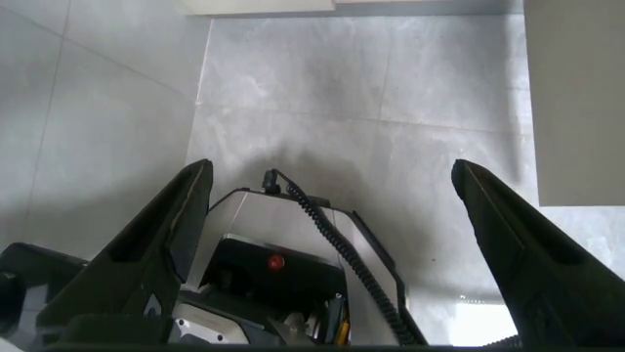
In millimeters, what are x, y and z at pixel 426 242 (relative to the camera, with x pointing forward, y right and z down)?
(748, 270, 159)

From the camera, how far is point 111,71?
0.728 m

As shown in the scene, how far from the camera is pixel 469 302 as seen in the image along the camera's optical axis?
712 millimetres

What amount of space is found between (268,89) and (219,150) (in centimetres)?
23.0

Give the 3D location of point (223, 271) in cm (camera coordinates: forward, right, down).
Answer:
(62.5, -17.1, 18.8)

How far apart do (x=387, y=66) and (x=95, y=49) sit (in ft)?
2.199

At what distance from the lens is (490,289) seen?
696 millimetres

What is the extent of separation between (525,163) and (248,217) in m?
0.605

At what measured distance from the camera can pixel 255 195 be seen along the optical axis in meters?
0.615

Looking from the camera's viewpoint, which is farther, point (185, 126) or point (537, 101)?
point (185, 126)

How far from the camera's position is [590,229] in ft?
2.126

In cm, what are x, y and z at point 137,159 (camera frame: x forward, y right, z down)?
(83.0, -45.1, -4.0)

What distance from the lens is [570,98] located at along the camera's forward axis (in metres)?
0.453

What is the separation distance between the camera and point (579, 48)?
0.423 metres

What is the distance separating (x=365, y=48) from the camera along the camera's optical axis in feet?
2.742

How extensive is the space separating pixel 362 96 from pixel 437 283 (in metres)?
0.487

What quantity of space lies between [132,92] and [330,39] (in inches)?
20.68

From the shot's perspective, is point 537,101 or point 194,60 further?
point 194,60

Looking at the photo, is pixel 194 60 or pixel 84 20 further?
pixel 194 60

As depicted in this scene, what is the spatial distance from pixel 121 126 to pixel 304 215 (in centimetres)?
52.2

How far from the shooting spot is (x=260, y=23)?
3.078 ft
